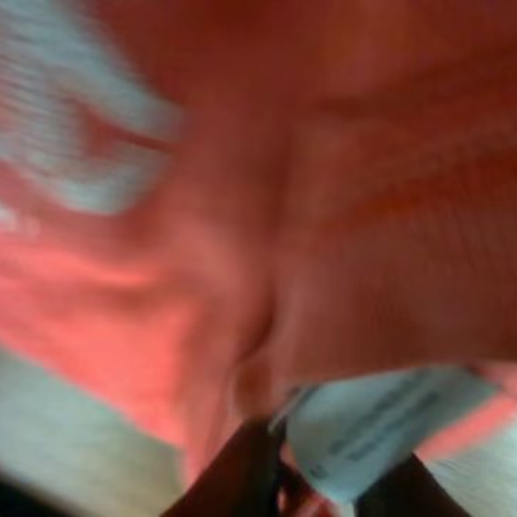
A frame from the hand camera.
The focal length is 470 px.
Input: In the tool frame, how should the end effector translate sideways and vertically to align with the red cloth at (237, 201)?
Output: 2.5 cm to the left / 2.5 cm up
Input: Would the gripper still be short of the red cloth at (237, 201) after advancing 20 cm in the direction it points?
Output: no
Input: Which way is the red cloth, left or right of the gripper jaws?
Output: left
